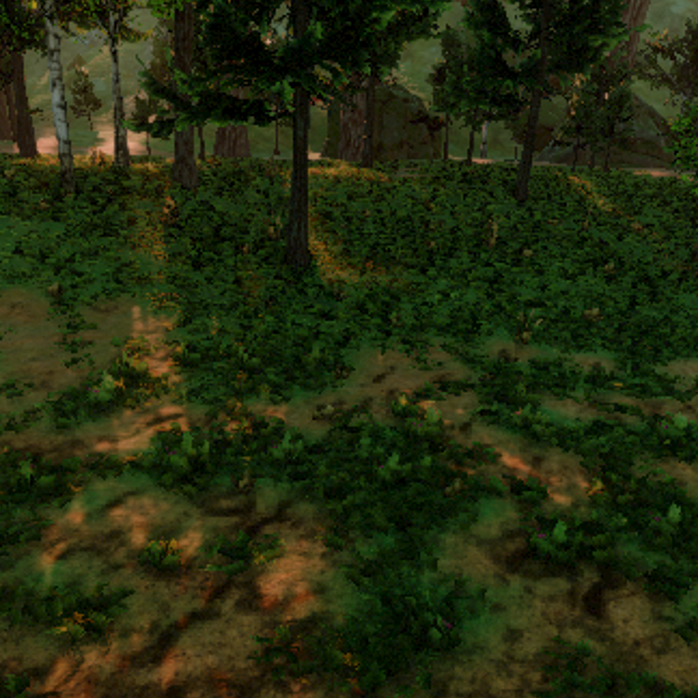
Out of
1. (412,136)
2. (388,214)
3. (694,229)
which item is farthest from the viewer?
(412,136)

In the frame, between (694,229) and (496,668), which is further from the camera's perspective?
(694,229)

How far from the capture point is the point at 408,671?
6.45m

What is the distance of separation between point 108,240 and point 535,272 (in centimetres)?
1205

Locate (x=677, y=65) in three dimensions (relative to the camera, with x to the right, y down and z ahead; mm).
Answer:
(20446, -17110, 47579)

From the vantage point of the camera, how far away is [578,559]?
27.5ft

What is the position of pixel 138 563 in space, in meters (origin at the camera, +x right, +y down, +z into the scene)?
(-2.56, 2.62, 7.99)

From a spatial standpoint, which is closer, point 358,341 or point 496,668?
point 496,668

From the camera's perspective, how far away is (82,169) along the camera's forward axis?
2403cm

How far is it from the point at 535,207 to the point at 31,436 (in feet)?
65.7

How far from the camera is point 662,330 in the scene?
729 inches

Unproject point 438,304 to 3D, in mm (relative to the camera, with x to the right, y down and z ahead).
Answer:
(2291, -999, 18417)

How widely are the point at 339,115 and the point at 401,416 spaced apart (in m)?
32.4

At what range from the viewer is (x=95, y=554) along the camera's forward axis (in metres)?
8.13

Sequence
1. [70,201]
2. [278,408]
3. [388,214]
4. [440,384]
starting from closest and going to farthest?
1. [278,408]
2. [440,384]
3. [70,201]
4. [388,214]

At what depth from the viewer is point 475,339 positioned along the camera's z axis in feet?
56.1

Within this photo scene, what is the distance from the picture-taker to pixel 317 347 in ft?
51.8

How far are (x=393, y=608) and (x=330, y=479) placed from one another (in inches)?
123

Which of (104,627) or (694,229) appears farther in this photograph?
(694,229)

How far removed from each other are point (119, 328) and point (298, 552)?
30.4 ft

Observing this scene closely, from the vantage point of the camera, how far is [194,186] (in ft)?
77.9

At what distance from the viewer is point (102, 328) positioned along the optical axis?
51.7 feet

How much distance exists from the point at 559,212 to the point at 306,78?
1261 cm
